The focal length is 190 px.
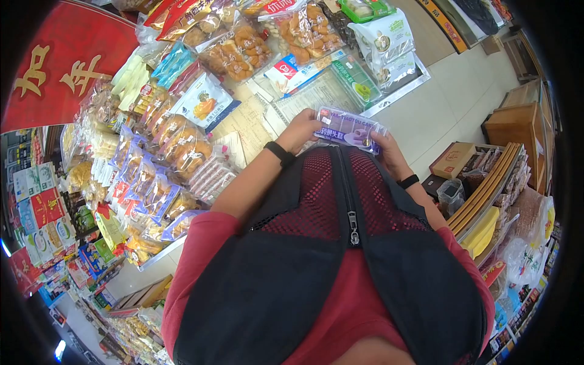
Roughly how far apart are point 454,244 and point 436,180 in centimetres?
124.8

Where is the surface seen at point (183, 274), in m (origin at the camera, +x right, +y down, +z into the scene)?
(-0.128, 0.124, 0.197)

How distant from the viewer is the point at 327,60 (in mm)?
445

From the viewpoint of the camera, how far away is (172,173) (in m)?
0.552

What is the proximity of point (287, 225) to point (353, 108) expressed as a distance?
1.495 feet

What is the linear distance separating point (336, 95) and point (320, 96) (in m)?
0.051

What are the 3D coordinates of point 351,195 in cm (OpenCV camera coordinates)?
(8.9, 2.0, 22.4)

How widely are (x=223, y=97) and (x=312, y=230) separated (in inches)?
18.77

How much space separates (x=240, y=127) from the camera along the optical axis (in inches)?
22.50

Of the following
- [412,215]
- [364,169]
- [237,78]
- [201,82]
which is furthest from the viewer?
[237,78]

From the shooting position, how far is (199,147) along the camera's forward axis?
54.6 centimetres

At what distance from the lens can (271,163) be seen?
0.375m

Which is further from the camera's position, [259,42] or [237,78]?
[237,78]

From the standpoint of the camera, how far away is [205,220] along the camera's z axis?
11.54 inches

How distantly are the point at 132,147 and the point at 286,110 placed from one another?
0.534 m

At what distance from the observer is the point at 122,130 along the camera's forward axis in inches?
17.98

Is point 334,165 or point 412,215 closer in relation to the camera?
point 412,215

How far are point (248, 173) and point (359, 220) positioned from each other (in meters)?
0.234

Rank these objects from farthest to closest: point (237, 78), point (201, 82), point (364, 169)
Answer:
1. point (237, 78)
2. point (201, 82)
3. point (364, 169)

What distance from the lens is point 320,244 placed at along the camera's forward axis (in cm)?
18.4

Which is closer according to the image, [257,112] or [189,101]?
[189,101]

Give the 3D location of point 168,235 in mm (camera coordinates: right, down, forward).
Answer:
(-384, 191, 532)

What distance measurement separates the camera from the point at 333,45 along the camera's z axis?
0.393 metres
